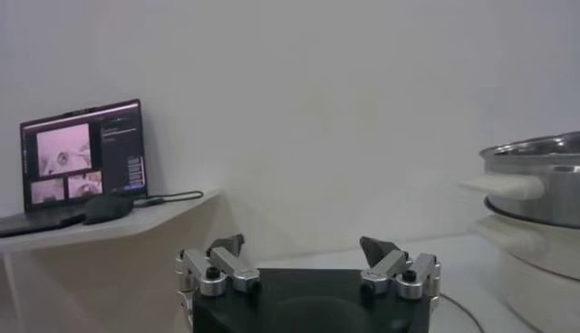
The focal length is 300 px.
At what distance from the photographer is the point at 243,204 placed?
0.769 metres

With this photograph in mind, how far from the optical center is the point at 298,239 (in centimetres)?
75.6

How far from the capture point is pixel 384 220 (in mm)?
720

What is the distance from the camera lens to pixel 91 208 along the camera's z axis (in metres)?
0.481

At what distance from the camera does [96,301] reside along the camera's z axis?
2.801 feet

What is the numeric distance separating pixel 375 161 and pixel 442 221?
0.690ft

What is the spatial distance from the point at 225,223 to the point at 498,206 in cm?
60.2

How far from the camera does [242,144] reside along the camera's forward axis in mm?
755

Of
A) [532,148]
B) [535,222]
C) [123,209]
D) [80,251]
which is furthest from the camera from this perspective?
[80,251]

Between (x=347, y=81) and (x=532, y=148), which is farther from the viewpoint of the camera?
(x=347, y=81)

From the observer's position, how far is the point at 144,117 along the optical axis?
0.787m

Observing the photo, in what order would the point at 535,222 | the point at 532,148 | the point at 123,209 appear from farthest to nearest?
the point at 123,209 > the point at 532,148 > the point at 535,222

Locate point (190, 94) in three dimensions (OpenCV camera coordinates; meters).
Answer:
(-0.259, -0.188, 0.764)

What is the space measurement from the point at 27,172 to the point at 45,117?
0.159 m

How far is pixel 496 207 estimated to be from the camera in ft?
1.278

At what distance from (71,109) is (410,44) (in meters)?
0.899

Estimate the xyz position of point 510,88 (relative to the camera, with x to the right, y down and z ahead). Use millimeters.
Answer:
(485, -176, 653)

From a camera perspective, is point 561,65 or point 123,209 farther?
point 561,65

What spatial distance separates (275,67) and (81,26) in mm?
545

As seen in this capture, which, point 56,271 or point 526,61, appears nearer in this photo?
point 526,61

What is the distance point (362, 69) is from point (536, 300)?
1.760 ft

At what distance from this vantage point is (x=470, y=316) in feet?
1.364

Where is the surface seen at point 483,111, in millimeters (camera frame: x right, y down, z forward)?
(433, -127, 667)
